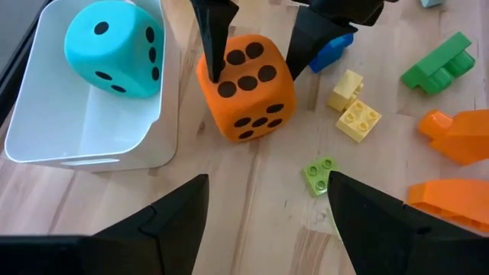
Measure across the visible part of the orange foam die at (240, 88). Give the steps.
True span ≈ 7.6 cm
Opposite edges: (208, 102), (287, 69)
Apparent span = sqrt((287 - 208)^2 + (102 - 69)^2) = 86 px
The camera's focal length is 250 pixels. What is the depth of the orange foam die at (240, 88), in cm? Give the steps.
Distance from the camera = focal length * true span / apparent span = 250 * 7.6 / 86 = 22.1 cm
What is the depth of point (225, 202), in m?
0.265
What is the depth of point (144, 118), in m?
0.308
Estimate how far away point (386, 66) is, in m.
0.294
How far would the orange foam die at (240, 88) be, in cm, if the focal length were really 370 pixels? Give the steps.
Distance from the camera = focal length * true span / apparent span = 370 * 7.6 / 86 = 32.7 cm
